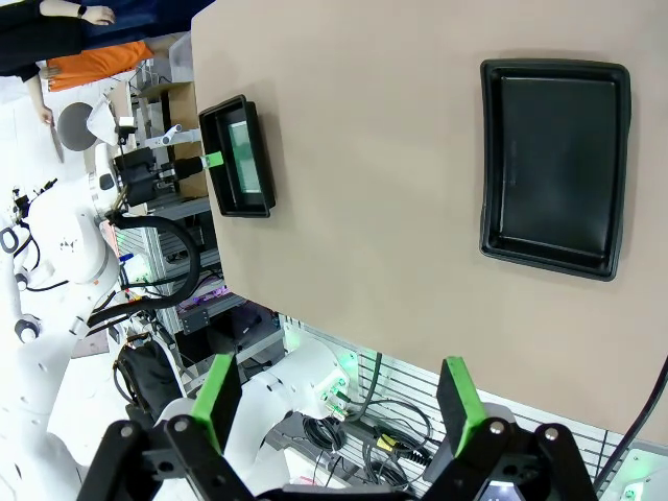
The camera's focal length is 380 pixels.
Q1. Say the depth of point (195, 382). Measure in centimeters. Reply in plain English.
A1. I'd estimate 184.0 cm.

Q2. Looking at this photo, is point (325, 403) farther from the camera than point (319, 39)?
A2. yep

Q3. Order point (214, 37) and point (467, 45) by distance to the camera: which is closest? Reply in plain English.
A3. Point (467, 45) is closer.

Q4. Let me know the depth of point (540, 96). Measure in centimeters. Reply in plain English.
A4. Roughly 28.7 cm from the viewpoint.

